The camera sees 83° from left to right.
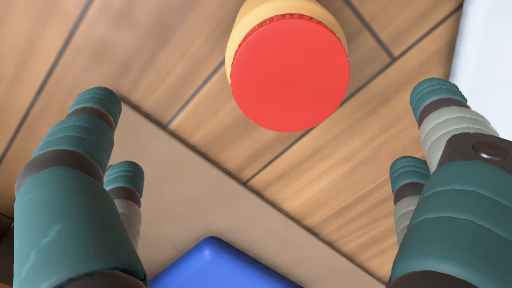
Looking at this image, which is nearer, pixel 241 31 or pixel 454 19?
pixel 241 31

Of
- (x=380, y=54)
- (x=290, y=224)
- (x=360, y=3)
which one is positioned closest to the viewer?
(x=360, y=3)

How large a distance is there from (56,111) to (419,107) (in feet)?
1.245

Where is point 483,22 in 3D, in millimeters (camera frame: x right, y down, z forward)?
(202, -108, 259)

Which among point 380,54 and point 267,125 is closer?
point 267,125

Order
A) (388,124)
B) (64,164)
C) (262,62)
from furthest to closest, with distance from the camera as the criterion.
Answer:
(388,124) → (262,62) → (64,164)

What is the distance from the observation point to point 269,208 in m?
0.413

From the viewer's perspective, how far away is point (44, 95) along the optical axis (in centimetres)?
33.1

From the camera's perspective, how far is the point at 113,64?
311 millimetres

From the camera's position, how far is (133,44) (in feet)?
0.981

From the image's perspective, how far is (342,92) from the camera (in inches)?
7.29

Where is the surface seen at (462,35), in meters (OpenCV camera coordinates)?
(0.195, -0.102, 0.275)

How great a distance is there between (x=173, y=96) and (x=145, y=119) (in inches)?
1.70

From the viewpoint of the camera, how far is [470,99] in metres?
0.299

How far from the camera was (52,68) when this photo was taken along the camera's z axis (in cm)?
31.4

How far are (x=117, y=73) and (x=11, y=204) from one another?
0.950 feet

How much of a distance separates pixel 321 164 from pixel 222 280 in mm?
241

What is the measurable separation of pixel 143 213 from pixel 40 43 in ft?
0.804

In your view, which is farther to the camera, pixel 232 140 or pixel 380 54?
pixel 232 140

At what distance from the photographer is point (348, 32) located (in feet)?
0.953

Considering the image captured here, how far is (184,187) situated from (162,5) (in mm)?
223

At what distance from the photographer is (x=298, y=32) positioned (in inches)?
6.51

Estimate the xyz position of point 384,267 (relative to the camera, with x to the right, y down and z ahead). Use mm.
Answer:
(222, 214, 503)
